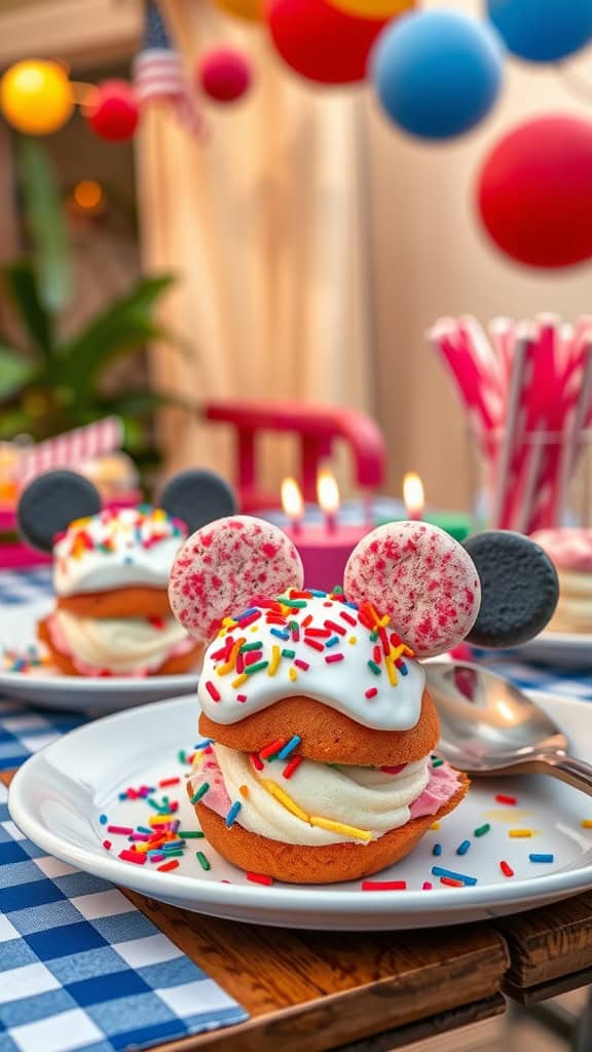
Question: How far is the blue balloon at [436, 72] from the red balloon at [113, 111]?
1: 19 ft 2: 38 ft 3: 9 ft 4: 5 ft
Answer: 4

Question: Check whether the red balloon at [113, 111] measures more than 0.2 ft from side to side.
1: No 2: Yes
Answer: 2

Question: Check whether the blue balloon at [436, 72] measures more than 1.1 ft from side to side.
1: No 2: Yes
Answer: 1

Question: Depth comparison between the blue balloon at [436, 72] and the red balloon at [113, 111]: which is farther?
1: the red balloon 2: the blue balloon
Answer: 1

